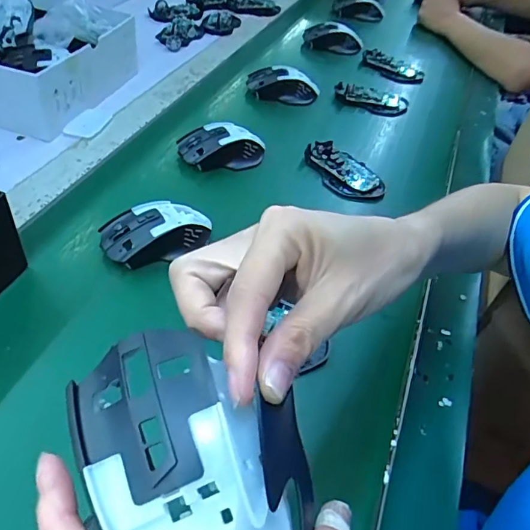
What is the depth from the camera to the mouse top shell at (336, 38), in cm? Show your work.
Edge pixels: (302, 34), (362, 46)
True span across the view ≈ 10.9 cm
Span in the image = √((362 - 302)² + (46 - 34)²) = 61 px
Focal length ≈ 480 px
Depth = focal length × true span / span in the image = 480 × 10.9 / 61 = 85.8 cm
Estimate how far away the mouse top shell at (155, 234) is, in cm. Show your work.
Edge pixels: (100, 244), (210, 220)
True span across the view ≈ 11.3 cm
Span in the image = √((210 - 100)² + (244 - 220)²) = 113 px
Depth = focal length × true span / span in the image = 480 × 11.3 / 113 = 48.0 cm
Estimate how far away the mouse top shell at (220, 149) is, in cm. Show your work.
Edge pixels: (177, 147), (265, 145)
True span across the view ≈ 10.8 cm
Span in the image = √((265 - 177)² + (147 - 145)²) = 88 px
Depth = focal length × true span / span in the image = 480 × 10.8 / 88 = 58.9 cm
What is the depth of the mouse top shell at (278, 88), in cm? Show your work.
Edge pixels: (247, 78), (319, 92)
True span across the view ≈ 11.0 cm
Span in the image = √((319 - 247)² + (92 - 78)²) = 73 px
Depth = focal length × true span / span in the image = 480 × 11.0 / 73 = 72.3 cm
